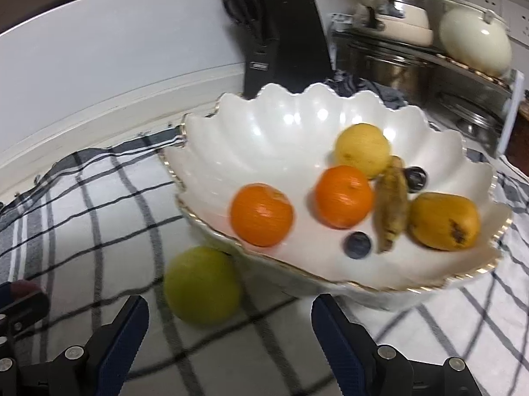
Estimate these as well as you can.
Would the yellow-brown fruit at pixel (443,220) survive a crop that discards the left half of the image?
Yes
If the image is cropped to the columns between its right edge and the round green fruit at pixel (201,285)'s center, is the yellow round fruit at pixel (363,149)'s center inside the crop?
Yes
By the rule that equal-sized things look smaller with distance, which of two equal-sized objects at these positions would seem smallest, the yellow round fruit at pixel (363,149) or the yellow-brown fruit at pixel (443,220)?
The yellow round fruit
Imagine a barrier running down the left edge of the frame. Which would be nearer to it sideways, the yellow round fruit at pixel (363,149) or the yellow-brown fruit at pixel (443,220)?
The yellow round fruit
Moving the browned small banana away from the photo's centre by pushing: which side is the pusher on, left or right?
Left
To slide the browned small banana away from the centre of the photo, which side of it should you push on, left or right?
Left
